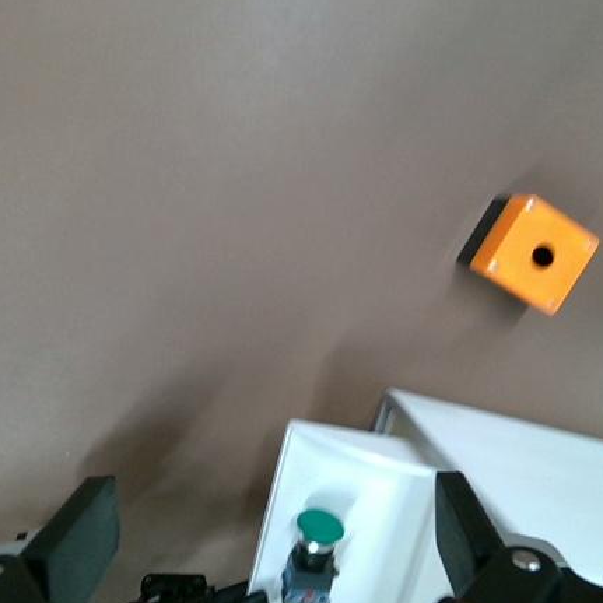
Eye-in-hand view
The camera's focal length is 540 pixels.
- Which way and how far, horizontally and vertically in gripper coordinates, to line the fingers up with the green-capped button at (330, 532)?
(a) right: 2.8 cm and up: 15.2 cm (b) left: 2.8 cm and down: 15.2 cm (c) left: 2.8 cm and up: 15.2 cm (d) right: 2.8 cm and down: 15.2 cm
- (d) right: 2.8 cm and down: 15.2 cm
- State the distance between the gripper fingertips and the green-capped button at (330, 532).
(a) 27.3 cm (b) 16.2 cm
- (a) 27.3 cm
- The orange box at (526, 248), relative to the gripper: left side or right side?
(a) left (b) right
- (b) right
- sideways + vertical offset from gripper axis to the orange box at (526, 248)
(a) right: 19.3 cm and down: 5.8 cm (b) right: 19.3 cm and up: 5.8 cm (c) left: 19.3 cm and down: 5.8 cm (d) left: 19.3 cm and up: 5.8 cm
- (b) right: 19.3 cm and up: 5.8 cm
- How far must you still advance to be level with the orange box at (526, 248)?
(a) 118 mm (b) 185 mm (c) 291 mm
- (c) 291 mm
